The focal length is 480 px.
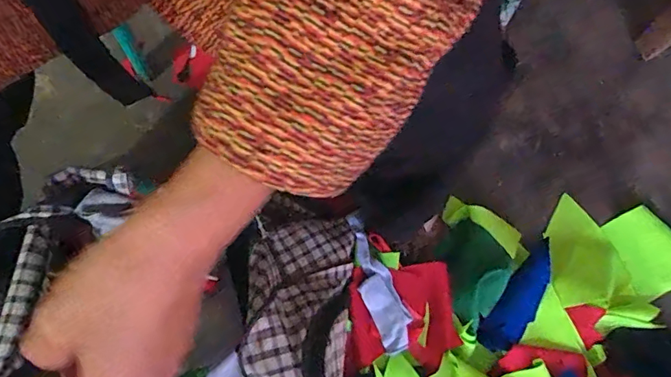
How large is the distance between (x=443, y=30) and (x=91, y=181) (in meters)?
0.463

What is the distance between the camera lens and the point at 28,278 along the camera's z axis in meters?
0.466

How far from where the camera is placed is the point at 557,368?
567mm

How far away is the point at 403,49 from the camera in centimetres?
20.1

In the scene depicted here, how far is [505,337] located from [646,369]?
0.188m

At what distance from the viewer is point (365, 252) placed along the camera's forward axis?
616 millimetres

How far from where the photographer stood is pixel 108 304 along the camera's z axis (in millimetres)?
198

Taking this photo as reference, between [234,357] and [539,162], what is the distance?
1.658 ft

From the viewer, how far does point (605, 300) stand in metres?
0.595

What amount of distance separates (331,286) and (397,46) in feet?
1.287

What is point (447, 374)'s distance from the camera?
579mm

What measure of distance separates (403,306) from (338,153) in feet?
1.395

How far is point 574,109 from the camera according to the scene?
727mm

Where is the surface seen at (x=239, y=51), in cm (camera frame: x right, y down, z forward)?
(-4.1, -5.9, 20.6)

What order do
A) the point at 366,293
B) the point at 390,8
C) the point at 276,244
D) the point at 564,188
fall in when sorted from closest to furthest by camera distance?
1. the point at 390,8
2. the point at 276,244
3. the point at 366,293
4. the point at 564,188

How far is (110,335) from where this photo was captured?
201 mm

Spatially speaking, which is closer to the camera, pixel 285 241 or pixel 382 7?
pixel 382 7

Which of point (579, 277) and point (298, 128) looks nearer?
point (298, 128)

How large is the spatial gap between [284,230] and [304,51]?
15.09 inches

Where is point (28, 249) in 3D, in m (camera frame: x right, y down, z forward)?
(-0.307, 0.061, 0.479)

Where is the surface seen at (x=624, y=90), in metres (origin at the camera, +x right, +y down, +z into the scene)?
(0.432, -0.147, 0.720)

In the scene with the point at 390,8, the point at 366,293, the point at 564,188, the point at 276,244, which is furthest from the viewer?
the point at 564,188

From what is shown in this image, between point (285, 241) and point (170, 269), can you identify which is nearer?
point (170, 269)
